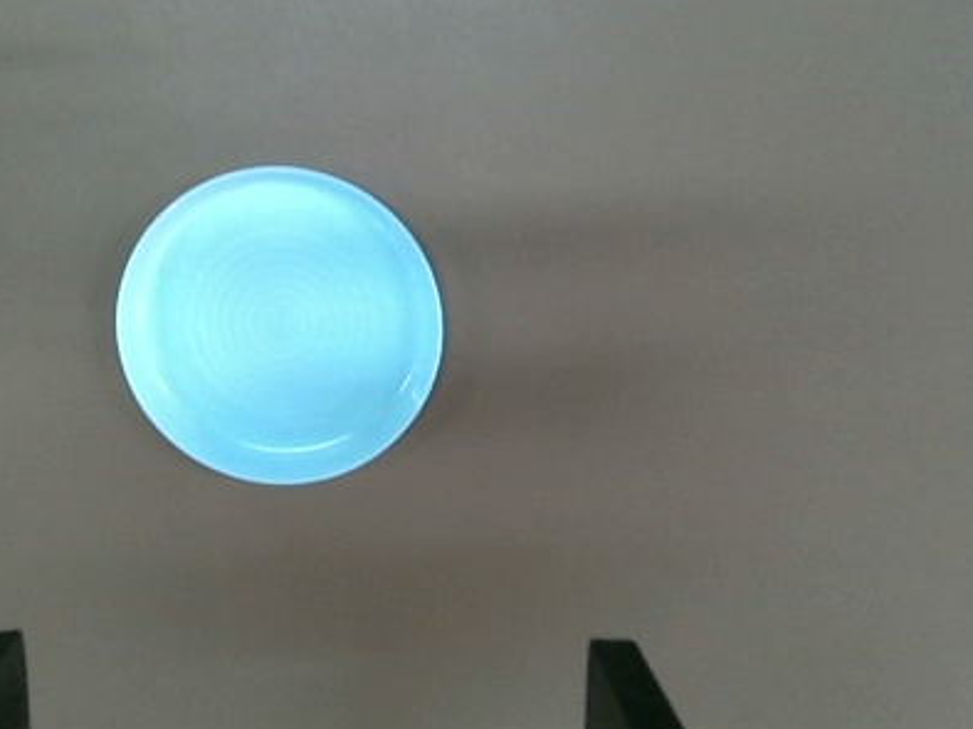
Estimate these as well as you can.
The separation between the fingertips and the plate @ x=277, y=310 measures 400 mm.
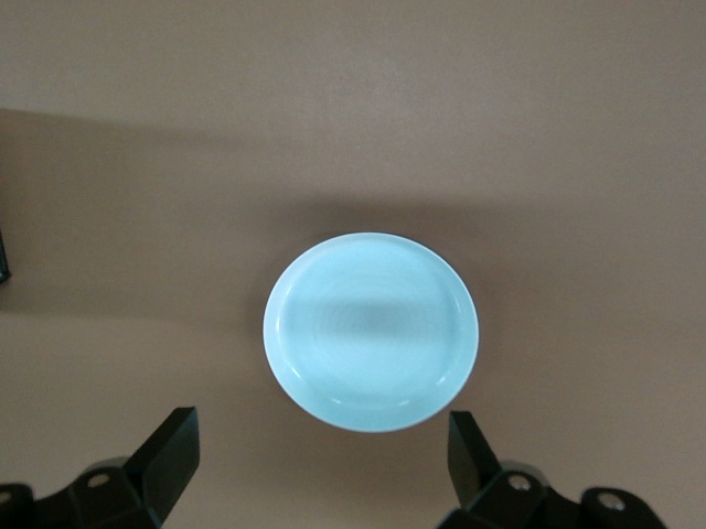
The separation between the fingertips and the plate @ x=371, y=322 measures 219 mm.
